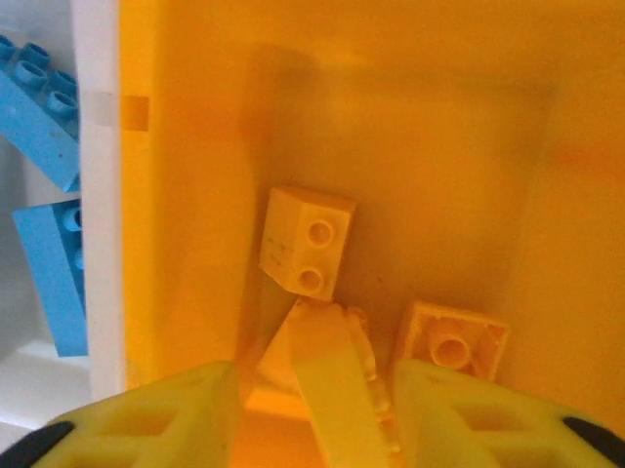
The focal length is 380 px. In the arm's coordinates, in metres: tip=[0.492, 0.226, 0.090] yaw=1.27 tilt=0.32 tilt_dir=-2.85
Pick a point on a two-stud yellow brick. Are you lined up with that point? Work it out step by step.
Two-stud yellow brick: at (305, 239)
Spot straight below the gripper: (334, 317)
Error right in the image ≈ -0.010 m
Error up in the image ≈ 0.027 m
Image right, in the arm's axes = (cos(yaw), sin(yaw)) = (cos(1.27), sin(1.27)) = (0.296, 0.955)
Image up, in the arm's axes = (-sin(yaw), cos(yaw)) = (-0.955, 0.296)
Move = error right × image right + error up × image up = -0.010 × (0.296, 0.955) + 0.027 × (-0.955, 0.296) = (-0.029, -0.002) m
Target = tip + move = (0.492, 0.226) + (-0.029, -0.002) = (0.463, 0.224) m
Distance to move = √((-0.029)² + (-0.002)²) = 0.029 m
Lined up (within 0.02 m)? 0.029 ≥ 0.02, so no
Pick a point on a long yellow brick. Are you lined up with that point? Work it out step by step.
Long yellow brick: at (337, 391)
Spot straight below the gripper: (334, 317)
Error right in the image ≈ 0.002 m
Error up in the image ≈ -0.018 m
Image right, in the arm's axes = (cos(yaw), sin(yaw)) = (cos(1.27), sin(1.27)) = (0.296, 0.955)
Image up, in the arm's axes = (-sin(yaw), cos(yaw)) = (-0.955, 0.296)
Move = error right × image right + error up × image up = 0.002 × (0.296, 0.955) + (-0.018) × (-0.955, 0.296) = (0.018, -0.003) m
Target = tip + move = (0.492, 0.226) + (0.018, -0.003) = (0.510, 0.223) m
Distance to move = √(0.018² + (-0.003)²) = 0.018 m
Lined up (within 0.02 m)? 0.018 < 0.02, so yes
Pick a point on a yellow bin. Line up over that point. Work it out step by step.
Yellow bin: at (439, 128)
Spot straight below the gripper: (334, 317)
Error right in the image ≈ 0.033 m
Error up in the image ≈ 0.063 m
Image right, in the arm's axes = (cos(yaw), sin(yaw)) = (cos(1.27), sin(1.27)) = (0.296, 0.955)
Image up, in the arm's axes = (-sin(yaw), cos(yaw)) = (-0.955, 0.296)
Move = error right × image right + error up × image up = 0.033 × (0.296, 0.955) + 0.063 × (-0.955, 0.296) = (-0.050, 0.050) m
Target = tip + move = (0.492, 0.226) + (-0.050, 0.050) = (0.442, 0.276) m
Distance to move = √((-0.050)² + 0.050²) = 0.071 m
Lined up to begin with (within 0.02 m)? 0.071 ≥ 0.02, so no
